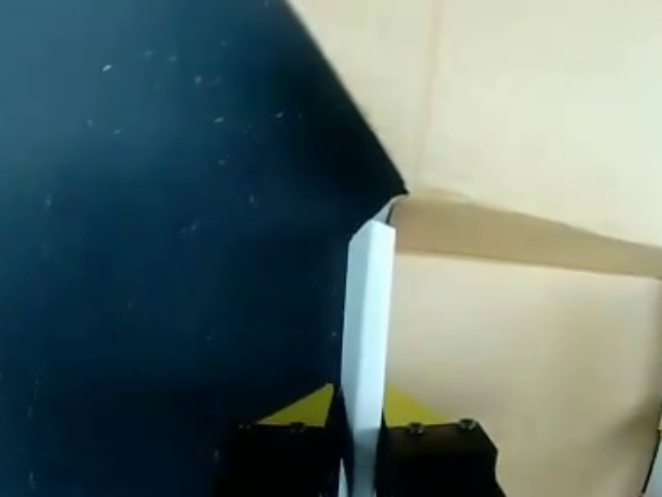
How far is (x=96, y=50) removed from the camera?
10.5cm

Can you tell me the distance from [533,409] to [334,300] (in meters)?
0.089

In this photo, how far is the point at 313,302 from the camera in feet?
0.360

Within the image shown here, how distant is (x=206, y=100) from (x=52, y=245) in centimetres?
7.0

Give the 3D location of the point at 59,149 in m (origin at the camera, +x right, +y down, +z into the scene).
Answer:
(-0.093, -0.034, 0.100)

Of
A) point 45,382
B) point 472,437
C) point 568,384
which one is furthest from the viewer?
point 568,384

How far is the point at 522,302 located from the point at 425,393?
0.158 feet

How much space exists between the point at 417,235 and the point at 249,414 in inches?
2.98

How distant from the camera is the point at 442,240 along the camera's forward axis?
115 millimetres

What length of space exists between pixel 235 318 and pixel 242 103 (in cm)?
6.7

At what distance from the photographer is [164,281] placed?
0.337 feet

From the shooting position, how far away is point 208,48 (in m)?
0.113

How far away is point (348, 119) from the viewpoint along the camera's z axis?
4.66 inches

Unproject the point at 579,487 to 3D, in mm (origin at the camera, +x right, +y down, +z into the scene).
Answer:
(119, 116, 123)

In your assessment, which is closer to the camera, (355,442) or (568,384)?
(355,442)

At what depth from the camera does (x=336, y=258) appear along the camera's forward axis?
4.43 inches

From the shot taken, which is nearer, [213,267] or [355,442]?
[355,442]

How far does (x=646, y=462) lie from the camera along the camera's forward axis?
0.135 metres

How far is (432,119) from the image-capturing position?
0.119m

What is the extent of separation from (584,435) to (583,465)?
18mm

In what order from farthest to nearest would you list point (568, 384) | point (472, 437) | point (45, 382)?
point (568, 384), point (45, 382), point (472, 437)

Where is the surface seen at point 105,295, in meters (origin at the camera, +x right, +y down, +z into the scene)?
(-0.069, 0.014, 0.098)

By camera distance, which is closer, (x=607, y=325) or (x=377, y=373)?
(x=377, y=373)
